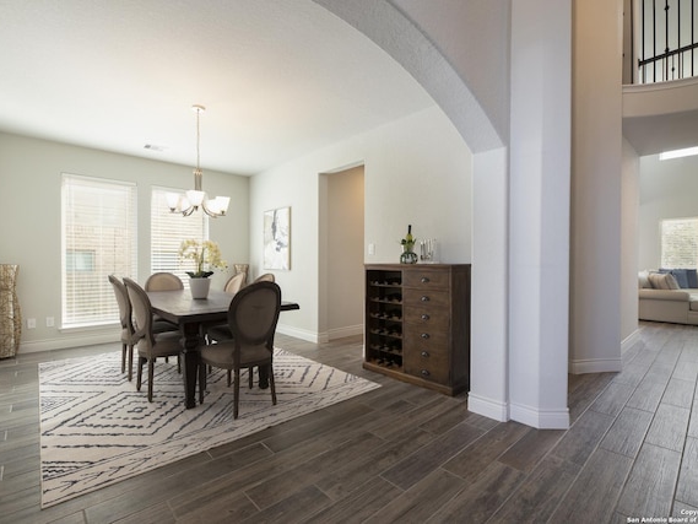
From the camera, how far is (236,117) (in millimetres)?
3634

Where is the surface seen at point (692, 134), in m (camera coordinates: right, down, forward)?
(4.06, -1.51, 4.11)

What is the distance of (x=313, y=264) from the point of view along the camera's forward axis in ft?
16.0

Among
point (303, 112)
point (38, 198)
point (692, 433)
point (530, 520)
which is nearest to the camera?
point (530, 520)

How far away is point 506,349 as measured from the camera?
2.47 meters

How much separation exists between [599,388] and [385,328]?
1975 millimetres

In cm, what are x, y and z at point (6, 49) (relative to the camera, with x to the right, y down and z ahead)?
(-250, -155, 239)

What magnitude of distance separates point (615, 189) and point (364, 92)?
281 centimetres

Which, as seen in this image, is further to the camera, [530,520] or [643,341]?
[643,341]

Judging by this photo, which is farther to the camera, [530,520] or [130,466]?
[130,466]

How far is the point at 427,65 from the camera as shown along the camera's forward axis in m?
1.96

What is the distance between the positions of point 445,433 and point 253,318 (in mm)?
1550

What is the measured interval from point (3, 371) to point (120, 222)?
7.50 feet

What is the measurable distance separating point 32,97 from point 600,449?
536 cm

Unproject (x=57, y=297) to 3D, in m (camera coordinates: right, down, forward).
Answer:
(-3.88, 0.47, 4.38)

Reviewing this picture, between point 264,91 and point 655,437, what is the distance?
394cm

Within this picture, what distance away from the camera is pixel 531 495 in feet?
5.45

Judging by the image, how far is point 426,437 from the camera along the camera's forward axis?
7.23 ft

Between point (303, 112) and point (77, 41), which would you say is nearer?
point (77, 41)

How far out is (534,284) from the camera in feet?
7.73

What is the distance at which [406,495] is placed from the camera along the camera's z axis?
1650 millimetres

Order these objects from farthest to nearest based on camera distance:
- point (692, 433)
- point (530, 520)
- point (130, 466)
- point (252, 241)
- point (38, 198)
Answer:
point (252, 241) > point (38, 198) > point (692, 433) > point (130, 466) > point (530, 520)

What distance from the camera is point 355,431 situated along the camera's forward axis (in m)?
2.28
